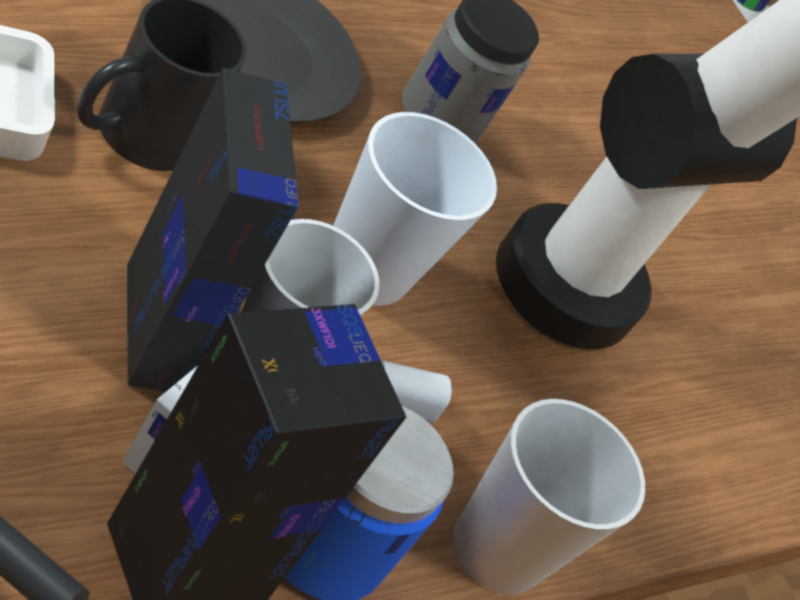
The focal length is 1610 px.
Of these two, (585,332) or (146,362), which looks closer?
(146,362)

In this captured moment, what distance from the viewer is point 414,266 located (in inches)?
41.42

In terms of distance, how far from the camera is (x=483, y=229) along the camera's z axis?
118.5 centimetres

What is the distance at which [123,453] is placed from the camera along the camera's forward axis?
92.7 centimetres

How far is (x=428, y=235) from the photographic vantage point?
3.348ft

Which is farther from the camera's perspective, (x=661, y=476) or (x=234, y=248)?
(x=661, y=476)

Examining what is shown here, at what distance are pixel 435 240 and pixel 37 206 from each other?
252mm

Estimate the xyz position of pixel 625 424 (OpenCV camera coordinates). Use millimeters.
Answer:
(157, 87, 1121)

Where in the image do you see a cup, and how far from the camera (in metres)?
(568, 476), 0.989 metres

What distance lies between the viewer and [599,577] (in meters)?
1.02

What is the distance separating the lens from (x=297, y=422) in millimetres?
735

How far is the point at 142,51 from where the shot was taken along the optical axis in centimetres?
102.0

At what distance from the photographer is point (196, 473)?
79.7 cm

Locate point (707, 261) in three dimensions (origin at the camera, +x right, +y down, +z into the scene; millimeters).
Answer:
(244, -31, 1277)

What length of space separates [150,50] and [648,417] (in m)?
0.43

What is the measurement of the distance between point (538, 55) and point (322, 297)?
0.42 metres

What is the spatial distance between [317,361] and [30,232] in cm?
31.1

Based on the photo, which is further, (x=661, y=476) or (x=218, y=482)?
(x=661, y=476)
